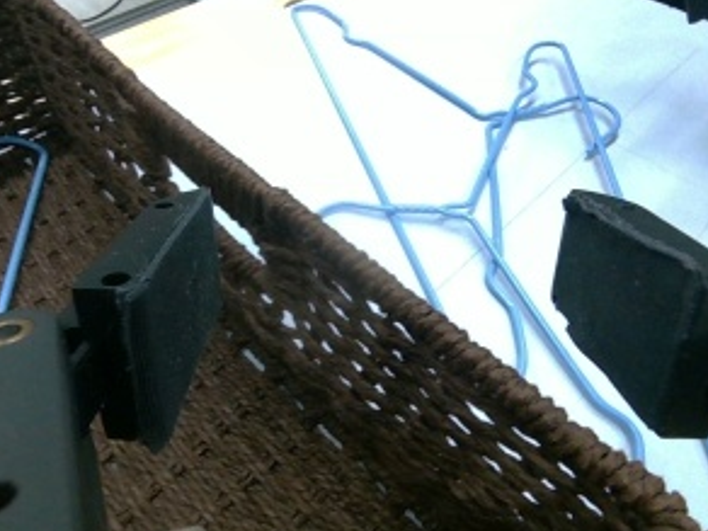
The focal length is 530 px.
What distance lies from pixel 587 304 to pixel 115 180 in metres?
0.26

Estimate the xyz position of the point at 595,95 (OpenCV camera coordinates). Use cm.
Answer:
(19.4, -13.7, 42.3)

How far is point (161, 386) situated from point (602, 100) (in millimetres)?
426

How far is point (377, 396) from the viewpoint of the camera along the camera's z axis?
0.595 ft

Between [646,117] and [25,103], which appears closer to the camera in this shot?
[25,103]

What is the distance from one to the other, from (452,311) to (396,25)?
12.15 inches

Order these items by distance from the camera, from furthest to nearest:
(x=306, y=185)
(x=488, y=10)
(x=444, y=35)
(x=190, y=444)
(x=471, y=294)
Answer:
(x=488, y=10), (x=444, y=35), (x=306, y=185), (x=471, y=294), (x=190, y=444)

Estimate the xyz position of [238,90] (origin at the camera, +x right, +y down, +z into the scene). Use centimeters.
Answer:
(-8.8, -13.4, 40.4)

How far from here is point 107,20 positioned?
1.71m

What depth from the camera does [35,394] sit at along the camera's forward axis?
6.1 cm

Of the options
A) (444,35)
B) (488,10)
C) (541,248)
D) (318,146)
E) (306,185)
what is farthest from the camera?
(488,10)

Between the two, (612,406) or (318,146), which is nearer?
(612,406)

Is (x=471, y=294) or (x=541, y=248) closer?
(x=471, y=294)

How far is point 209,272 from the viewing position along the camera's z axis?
107 mm

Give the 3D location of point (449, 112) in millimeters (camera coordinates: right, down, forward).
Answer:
(73, -116, 400)

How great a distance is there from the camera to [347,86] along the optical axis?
0.41 metres

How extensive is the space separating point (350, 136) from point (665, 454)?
26.7 centimetres

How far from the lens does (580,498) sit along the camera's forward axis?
0.13 m

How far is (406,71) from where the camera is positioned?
43.0cm

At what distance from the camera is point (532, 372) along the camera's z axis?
26.7 centimetres

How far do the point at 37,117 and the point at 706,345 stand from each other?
377 mm

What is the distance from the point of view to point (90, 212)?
31.2 centimetres

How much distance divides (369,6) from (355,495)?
440 mm
